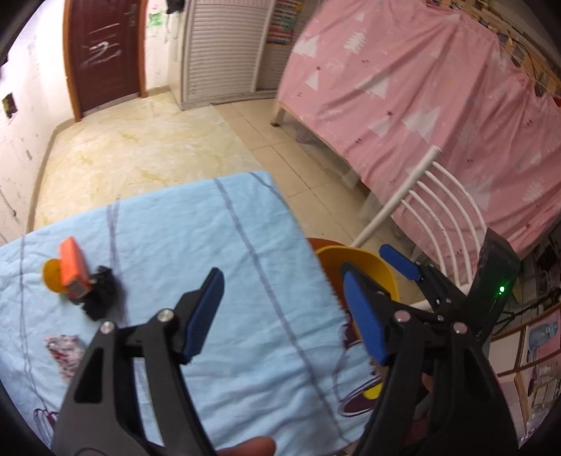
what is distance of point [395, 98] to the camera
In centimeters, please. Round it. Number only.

98

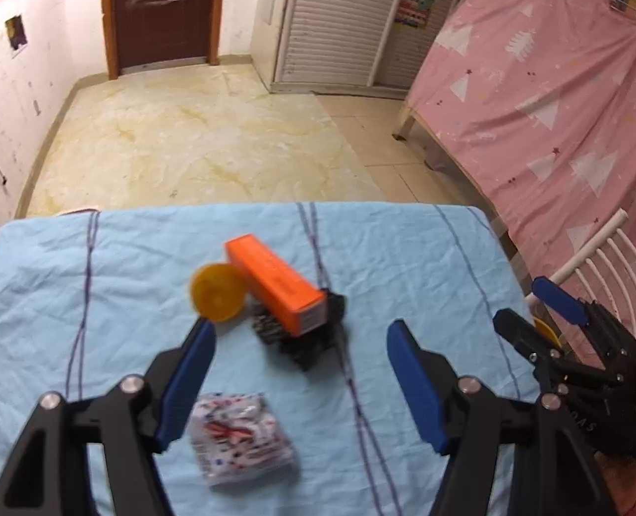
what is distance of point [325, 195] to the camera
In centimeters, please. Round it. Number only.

141

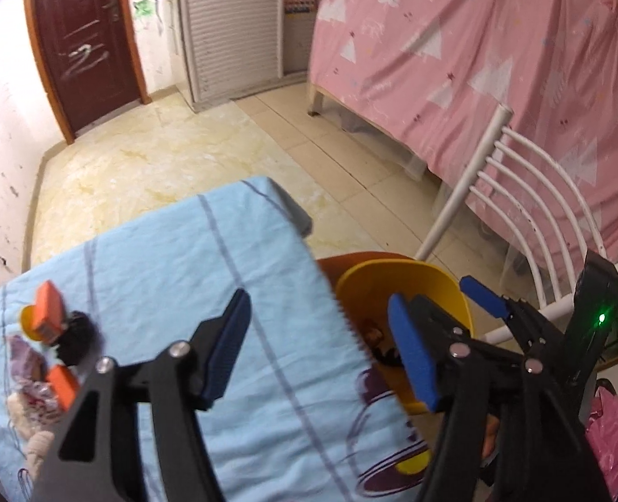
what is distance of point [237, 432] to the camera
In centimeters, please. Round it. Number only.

18

